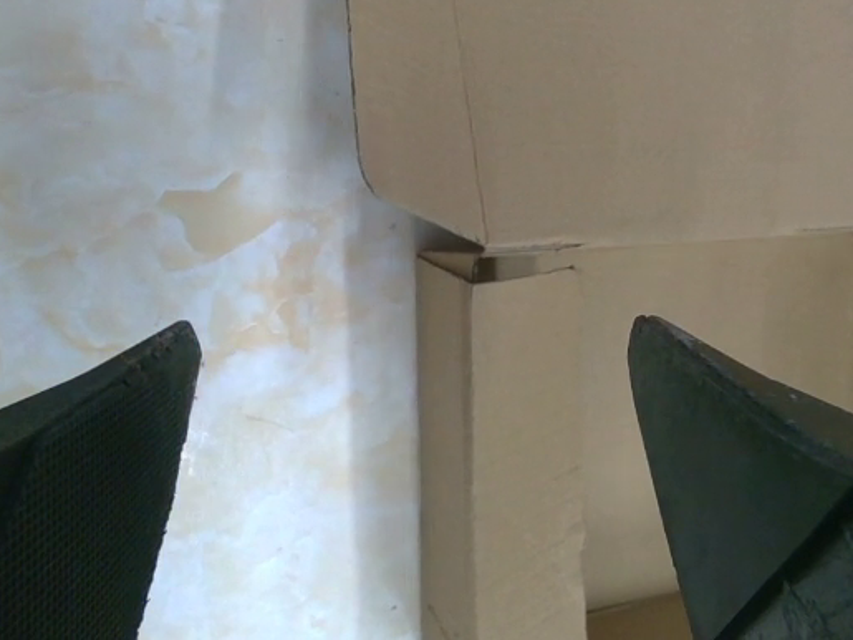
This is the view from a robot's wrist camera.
Which way is the cardboard located at (706, 42) from the gripper, left or right?
right
How far is the cardboard located at (706, 42) beyond where the jaws currently end, along the gripper axis in meters?
0.168 m
